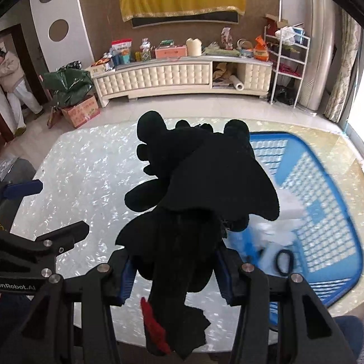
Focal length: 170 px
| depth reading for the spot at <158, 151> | 118 millimetres |
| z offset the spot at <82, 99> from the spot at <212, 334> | 1090 millimetres |
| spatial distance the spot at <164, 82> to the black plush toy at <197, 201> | 1571 millimetres |
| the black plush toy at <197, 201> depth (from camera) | 87 millimetres |
